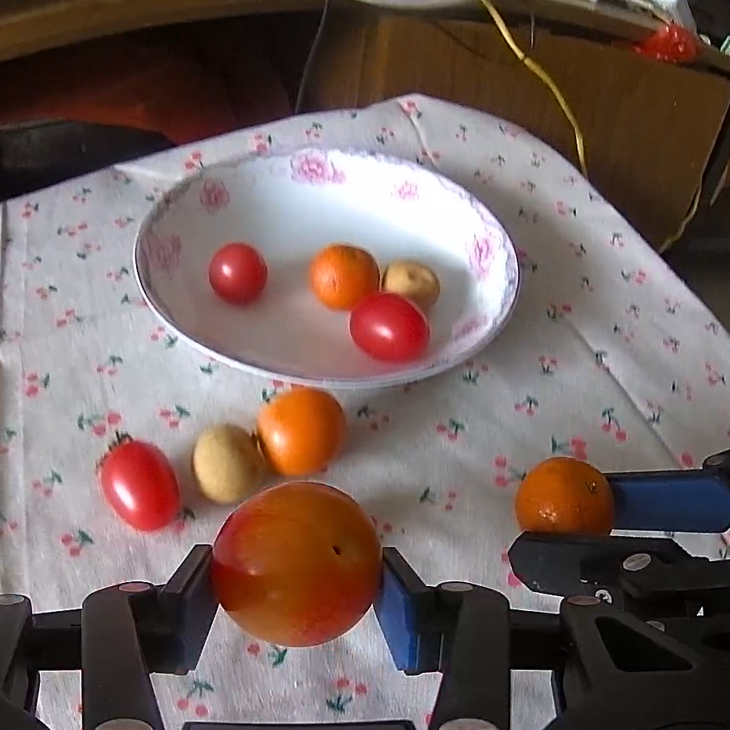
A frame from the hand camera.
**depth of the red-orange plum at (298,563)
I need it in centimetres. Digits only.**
11.8

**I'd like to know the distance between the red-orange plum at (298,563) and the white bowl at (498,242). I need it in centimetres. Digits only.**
21.0

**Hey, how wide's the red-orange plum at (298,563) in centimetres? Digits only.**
3.8

